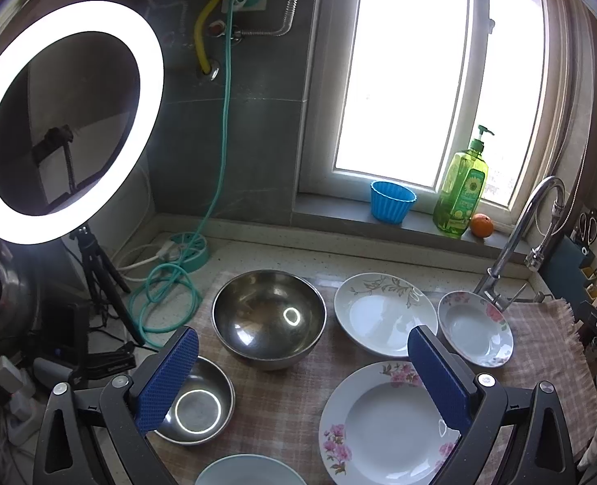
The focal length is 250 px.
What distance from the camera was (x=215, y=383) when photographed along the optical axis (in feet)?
0.811

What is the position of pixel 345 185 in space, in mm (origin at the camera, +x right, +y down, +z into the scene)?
(118, -145, 618)

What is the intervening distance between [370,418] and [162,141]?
63.8 cm

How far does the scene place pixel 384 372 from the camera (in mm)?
286

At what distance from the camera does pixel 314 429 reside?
0.238m

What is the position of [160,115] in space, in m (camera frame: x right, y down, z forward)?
(-0.299, -0.279, 0.434)

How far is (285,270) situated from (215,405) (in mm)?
314

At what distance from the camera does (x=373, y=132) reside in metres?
0.566

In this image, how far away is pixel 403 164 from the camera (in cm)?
60.3

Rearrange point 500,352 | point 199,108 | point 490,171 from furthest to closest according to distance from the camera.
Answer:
point 490,171, point 199,108, point 500,352

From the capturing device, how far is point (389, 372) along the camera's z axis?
285 mm

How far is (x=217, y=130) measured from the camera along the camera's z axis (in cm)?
45.4

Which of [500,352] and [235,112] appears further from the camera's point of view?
[235,112]

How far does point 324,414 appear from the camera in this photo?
23.5 cm

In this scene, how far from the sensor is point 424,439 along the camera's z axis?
21.1cm

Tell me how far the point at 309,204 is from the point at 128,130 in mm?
425

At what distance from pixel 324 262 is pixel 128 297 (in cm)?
42.3

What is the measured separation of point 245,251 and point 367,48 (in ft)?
1.844

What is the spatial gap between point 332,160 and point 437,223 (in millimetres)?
311

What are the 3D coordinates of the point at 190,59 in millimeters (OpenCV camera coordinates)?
(-214, -365, 362)

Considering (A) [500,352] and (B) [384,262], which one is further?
(B) [384,262]

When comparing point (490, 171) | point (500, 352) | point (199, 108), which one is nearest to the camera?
point (500, 352)

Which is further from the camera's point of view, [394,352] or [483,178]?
[483,178]
